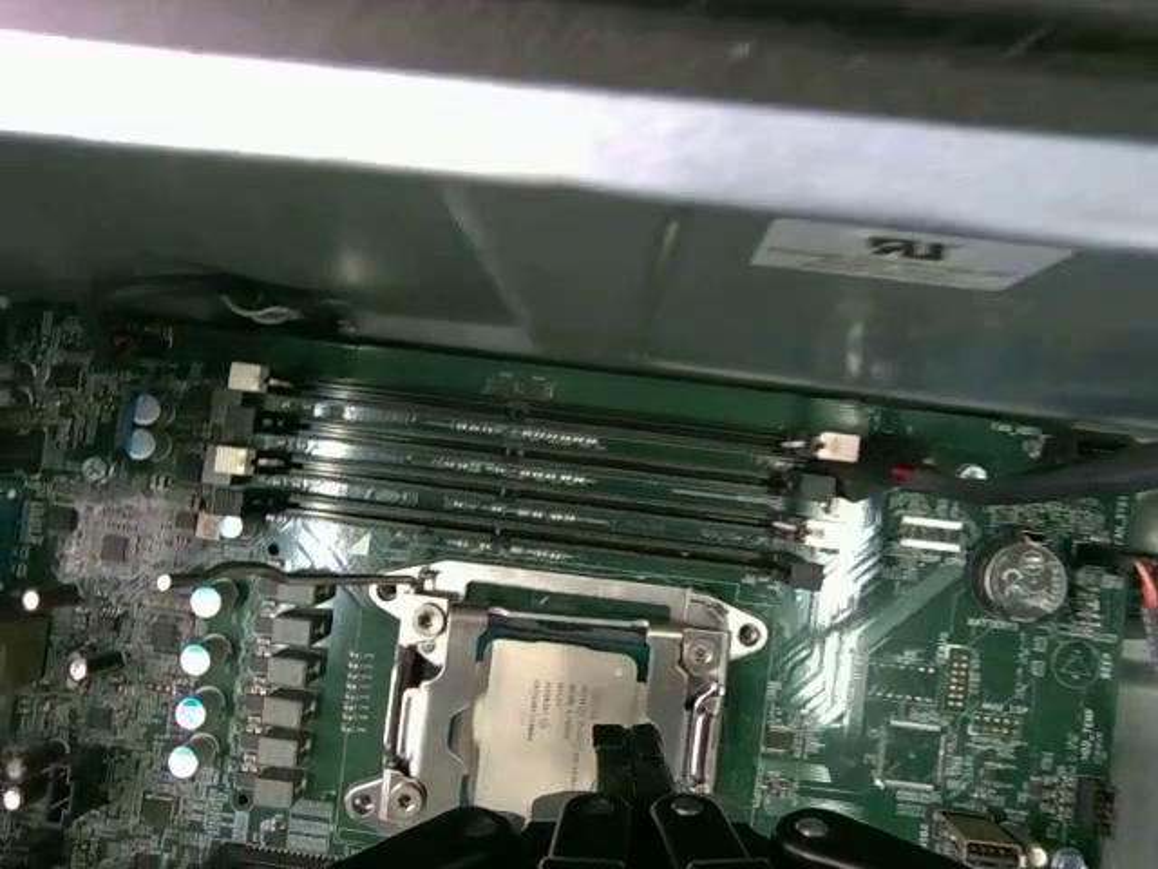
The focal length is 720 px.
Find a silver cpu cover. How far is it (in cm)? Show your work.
Pixel: (500, 688)
Edges: (391, 693), (720, 729)
Size in the image = sqrt((720 - 391)**2 + (729 - 693)**2) = 331 px
Actual size ~ 8.2 cm
Distance = focal length * actual size / size in the image = 720 * 8.2 / 331 = 17.8 cm
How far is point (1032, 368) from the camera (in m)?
0.127
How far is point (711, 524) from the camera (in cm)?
18.1
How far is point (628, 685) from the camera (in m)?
0.175
